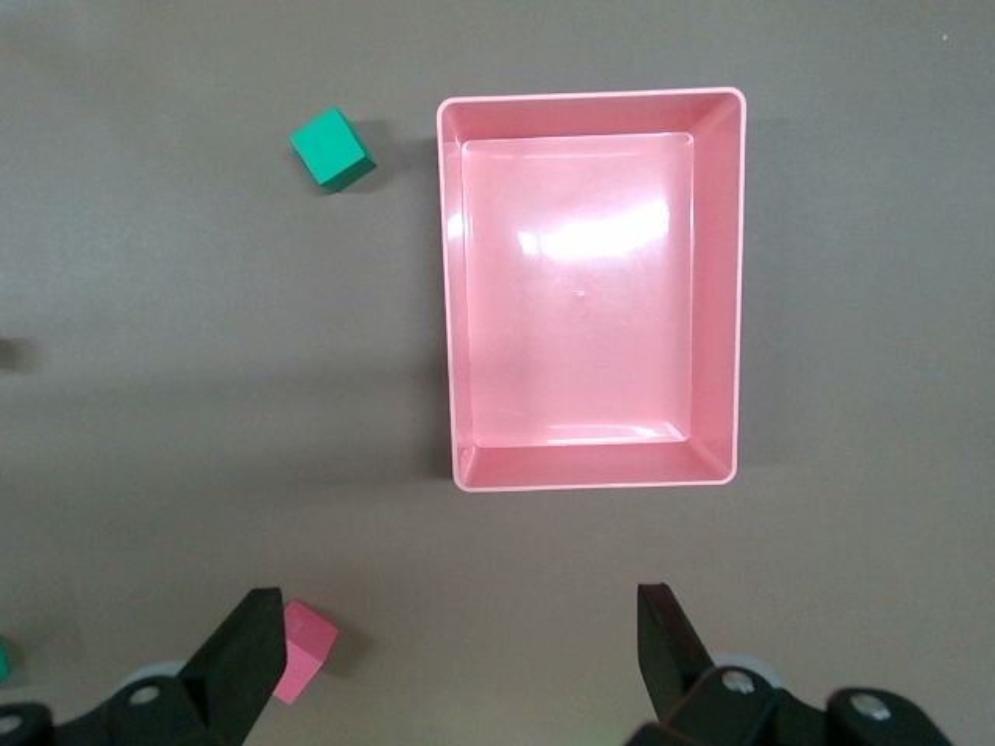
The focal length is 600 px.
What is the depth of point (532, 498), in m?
0.62
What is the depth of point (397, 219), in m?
0.58
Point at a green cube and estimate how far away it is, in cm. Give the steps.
Location: (336, 159)
Opposite edges: (308, 168), (356, 136)
Span in the image = √((356 − 308)² + (168 − 136)²) = 58 px
Real span ≈ 5.0 cm
Distance = focal length × real span ÷ span in the image = 600 × 5.0 ÷ 58 = 51.7 cm
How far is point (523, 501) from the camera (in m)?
0.62
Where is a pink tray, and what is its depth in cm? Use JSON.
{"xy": [593, 205], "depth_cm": 56.9}
